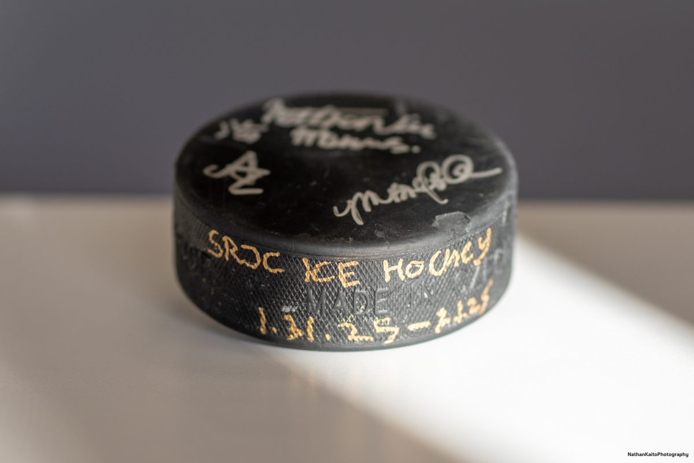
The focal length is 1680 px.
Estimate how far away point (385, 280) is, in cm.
36.5
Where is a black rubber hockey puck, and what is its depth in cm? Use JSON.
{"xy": [343, 221], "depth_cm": 36.9}
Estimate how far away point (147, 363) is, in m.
0.380
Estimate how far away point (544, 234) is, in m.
0.444
